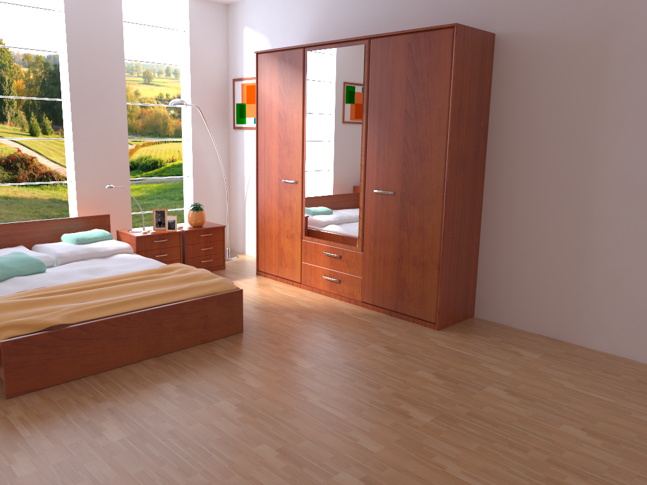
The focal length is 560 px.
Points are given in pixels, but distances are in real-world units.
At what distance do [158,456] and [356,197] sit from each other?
246cm

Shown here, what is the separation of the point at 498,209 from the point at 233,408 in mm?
2293

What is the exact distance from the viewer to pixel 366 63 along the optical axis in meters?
4.00

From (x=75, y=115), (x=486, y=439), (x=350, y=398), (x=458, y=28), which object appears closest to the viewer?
(x=486, y=439)

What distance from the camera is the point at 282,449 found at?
92.7 inches

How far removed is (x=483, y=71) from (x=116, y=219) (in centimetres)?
353

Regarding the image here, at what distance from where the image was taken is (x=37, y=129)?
660cm

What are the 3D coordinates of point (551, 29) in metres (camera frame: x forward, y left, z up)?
(3.50, -1.42, 1.33)

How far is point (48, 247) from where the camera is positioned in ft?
14.3

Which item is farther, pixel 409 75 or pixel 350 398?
pixel 409 75

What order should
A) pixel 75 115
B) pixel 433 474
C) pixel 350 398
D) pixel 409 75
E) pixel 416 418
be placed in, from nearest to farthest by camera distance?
pixel 433 474, pixel 416 418, pixel 350 398, pixel 409 75, pixel 75 115

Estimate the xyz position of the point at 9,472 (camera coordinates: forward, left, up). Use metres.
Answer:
(2.16, 1.21, -0.89)

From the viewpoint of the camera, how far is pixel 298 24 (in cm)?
509

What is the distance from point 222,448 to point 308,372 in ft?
2.80

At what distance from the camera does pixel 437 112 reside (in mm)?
3624

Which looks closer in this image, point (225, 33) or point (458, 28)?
point (458, 28)

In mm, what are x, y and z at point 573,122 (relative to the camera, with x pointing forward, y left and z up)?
(3471, -1548, 746)

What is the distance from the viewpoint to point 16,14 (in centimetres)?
627

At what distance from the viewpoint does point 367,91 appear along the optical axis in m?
4.02

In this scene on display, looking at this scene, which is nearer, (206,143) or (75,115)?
(75,115)

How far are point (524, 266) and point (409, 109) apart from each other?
4.34 feet

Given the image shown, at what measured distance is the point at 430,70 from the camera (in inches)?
143

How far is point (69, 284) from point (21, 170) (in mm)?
3777
